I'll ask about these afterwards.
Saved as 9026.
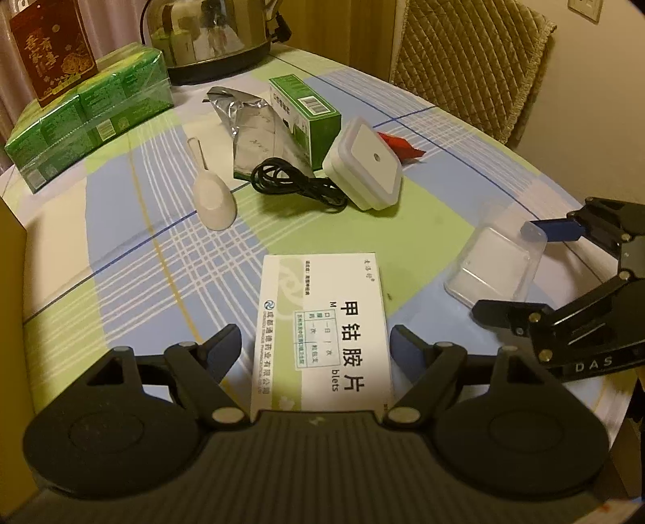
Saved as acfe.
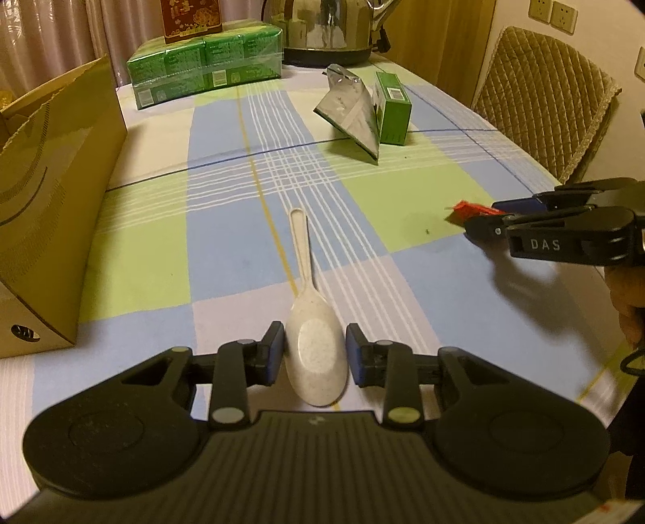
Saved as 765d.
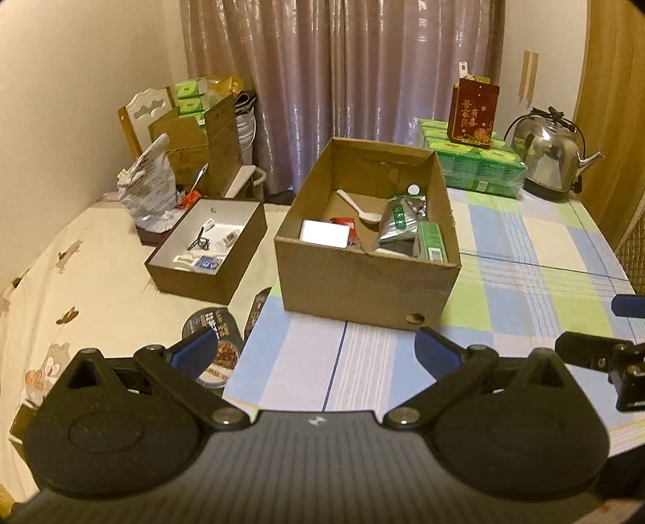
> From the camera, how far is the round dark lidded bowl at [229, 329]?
618 millimeters.
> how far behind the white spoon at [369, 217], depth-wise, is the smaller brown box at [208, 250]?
361 millimeters.
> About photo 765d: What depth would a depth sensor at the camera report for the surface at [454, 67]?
1270 millimeters.
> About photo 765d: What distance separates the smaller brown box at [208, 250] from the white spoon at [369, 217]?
582 millimeters.
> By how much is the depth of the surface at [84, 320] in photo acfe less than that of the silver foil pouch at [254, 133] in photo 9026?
53 millimeters.
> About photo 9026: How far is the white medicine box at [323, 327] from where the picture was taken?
151 millimeters.
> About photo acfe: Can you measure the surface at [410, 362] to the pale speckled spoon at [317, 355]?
67 millimeters.
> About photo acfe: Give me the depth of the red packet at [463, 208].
234 millimeters.
